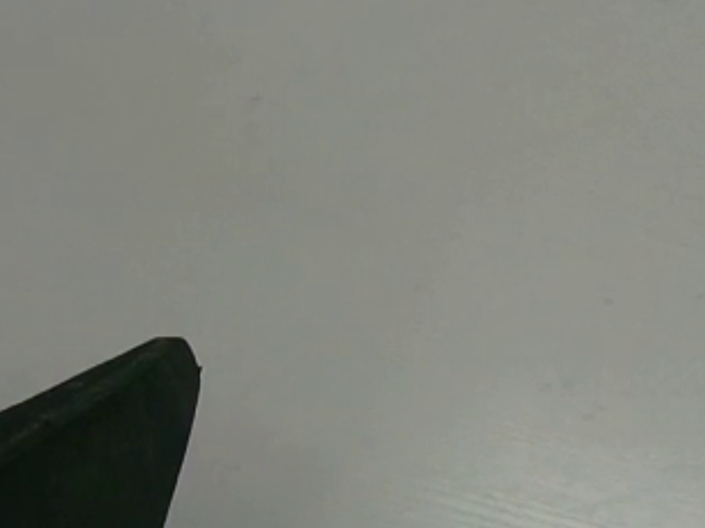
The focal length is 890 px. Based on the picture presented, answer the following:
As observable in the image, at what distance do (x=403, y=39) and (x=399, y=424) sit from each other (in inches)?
7.65

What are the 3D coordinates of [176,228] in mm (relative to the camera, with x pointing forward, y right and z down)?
(416, -78, -16)

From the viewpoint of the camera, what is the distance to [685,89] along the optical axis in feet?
1.49

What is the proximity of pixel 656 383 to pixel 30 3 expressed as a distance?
0.35m

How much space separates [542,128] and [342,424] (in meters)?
0.18

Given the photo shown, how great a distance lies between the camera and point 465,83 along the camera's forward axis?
44.6 centimetres

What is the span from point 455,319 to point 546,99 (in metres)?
0.13

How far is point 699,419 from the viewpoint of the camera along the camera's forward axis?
1.323 ft

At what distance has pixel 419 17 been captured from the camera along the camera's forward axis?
1.493 ft

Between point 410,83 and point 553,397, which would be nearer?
point 553,397

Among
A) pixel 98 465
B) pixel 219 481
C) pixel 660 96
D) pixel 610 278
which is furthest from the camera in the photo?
pixel 660 96

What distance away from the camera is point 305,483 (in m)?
0.39

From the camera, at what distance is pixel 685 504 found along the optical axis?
1.286 feet

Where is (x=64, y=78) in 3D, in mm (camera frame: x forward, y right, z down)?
(435, -133, -87)

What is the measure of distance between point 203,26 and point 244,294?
0.453 ft

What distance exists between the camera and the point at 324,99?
0.44m

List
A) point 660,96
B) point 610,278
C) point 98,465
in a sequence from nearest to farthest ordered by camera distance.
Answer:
point 98,465
point 610,278
point 660,96

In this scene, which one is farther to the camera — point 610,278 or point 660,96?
point 660,96

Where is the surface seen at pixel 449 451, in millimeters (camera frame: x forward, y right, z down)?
(394, 44, 85)

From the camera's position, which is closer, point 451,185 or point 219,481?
point 219,481

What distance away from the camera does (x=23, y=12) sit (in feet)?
1.46

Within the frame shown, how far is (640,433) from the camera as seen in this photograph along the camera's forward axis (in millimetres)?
400

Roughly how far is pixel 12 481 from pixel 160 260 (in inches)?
12.48
